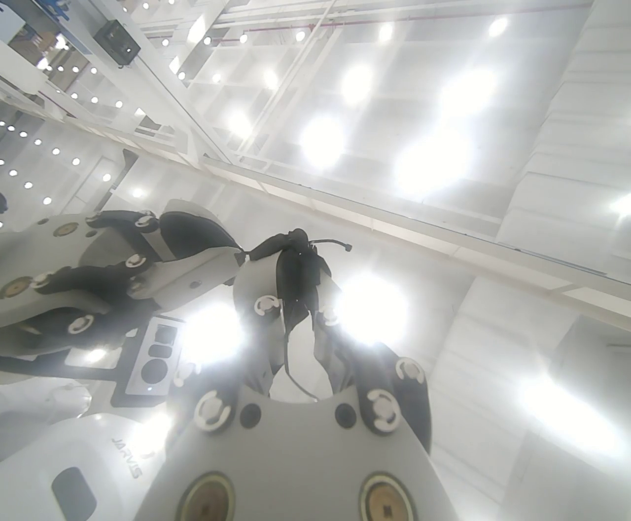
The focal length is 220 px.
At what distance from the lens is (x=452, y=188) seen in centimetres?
273.1

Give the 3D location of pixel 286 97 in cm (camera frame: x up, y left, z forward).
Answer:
(274.5, 28.7, 375.8)

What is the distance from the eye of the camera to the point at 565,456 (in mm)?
1616

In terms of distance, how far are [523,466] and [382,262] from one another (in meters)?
2.069

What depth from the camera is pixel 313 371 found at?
2808mm

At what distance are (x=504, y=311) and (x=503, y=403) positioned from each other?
0.756 meters

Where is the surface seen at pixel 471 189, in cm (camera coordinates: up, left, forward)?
(84.2, -204.9, 268.3)

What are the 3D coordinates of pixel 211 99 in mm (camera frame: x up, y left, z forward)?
(3249, 1878, 4504)

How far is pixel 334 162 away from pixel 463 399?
3.252 m

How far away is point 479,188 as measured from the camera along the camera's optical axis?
2.646m

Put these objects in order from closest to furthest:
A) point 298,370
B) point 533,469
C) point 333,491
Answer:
point 333,491 → point 533,469 → point 298,370

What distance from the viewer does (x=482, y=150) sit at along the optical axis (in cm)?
274.4

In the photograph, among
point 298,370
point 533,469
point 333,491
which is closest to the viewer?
point 333,491

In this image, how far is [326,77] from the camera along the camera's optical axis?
3.873 meters

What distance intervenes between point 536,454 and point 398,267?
1.903 m

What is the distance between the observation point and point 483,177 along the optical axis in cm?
263.9

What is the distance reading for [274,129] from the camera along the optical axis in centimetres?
372.5

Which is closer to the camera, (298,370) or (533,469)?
(533,469)

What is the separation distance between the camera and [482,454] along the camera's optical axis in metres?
1.753

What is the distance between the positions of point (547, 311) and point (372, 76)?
3.961 m

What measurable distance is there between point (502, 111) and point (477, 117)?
0.290 m

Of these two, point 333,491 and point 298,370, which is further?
point 298,370
